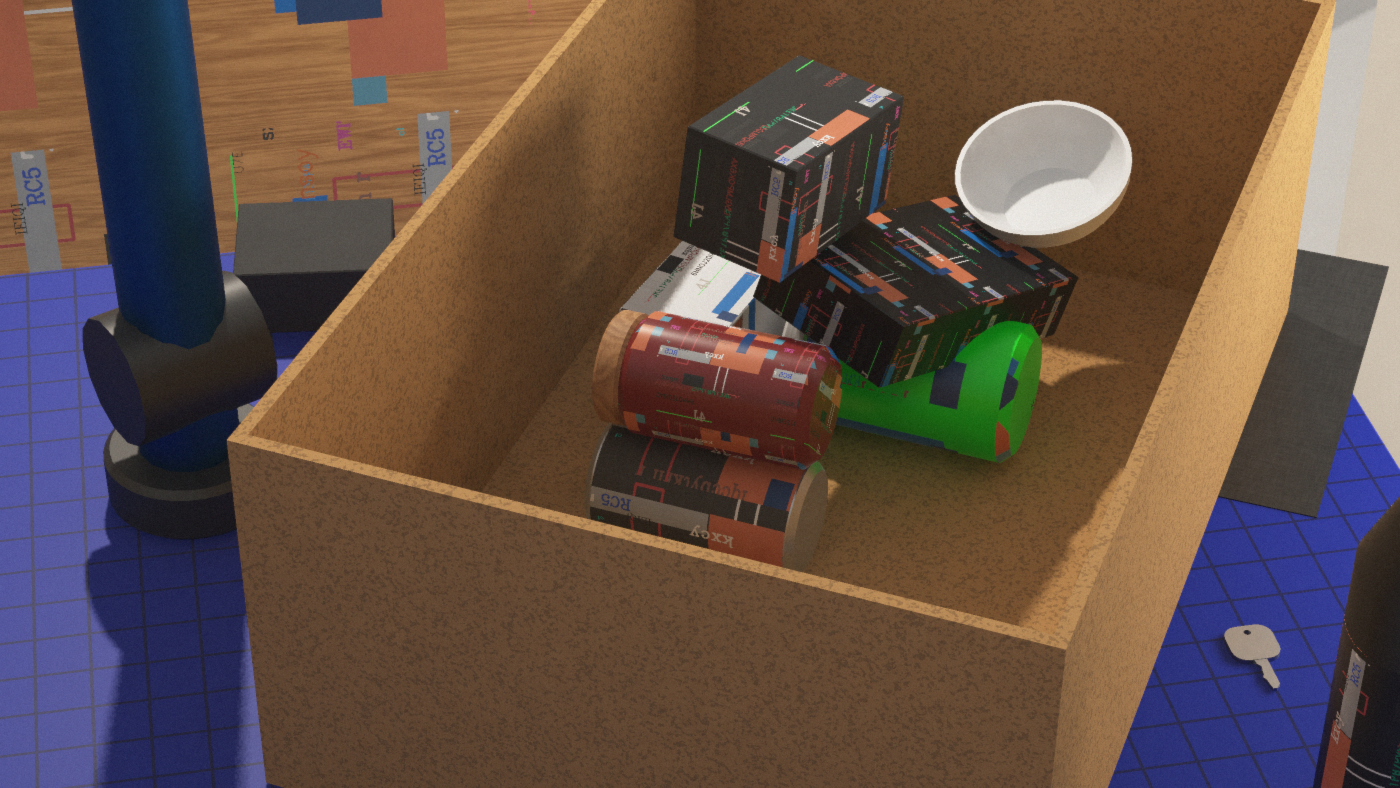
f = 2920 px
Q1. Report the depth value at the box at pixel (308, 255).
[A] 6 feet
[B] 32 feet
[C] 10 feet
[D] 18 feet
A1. [A]

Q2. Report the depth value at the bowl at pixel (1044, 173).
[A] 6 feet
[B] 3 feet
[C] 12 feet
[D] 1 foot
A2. [A]

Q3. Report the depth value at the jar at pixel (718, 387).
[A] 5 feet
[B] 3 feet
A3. [A]

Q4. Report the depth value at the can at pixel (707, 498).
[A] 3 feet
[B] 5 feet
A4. [B]

